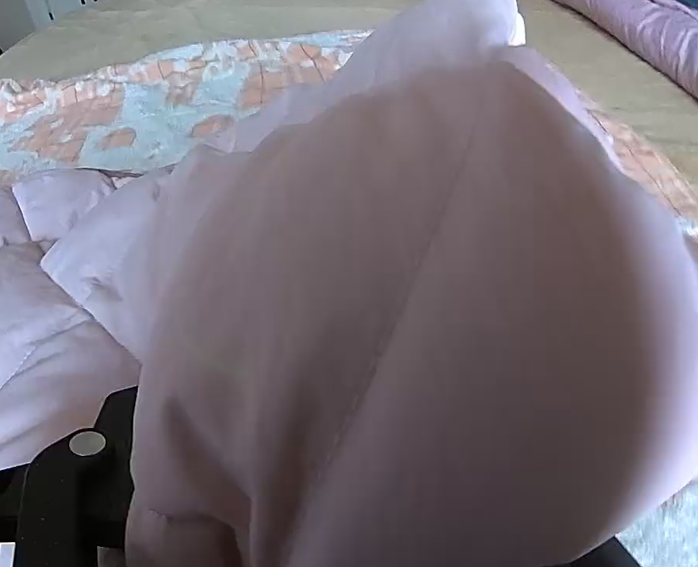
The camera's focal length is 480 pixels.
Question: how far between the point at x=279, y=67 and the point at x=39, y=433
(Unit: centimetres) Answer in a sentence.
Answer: A straight line from the point at x=279, y=67 to the point at x=39, y=433 would be 57.1 centimetres long.

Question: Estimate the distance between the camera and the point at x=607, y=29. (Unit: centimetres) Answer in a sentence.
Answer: The scene depth at the point at x=607, y=29 is 63.5 centimetres.

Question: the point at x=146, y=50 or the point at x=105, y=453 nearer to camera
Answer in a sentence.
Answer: In the depth comparison of the point at x=146, y=50 and the point at x=105, y=453, the closer one is the point at x=105, y=453.

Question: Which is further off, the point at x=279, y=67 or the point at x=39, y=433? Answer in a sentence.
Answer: As for the point at x=279, y=67 and the point at x=39, y=433, the farther away is the point at x=279, y=67.

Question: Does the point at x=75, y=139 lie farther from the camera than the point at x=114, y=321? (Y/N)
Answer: Y.

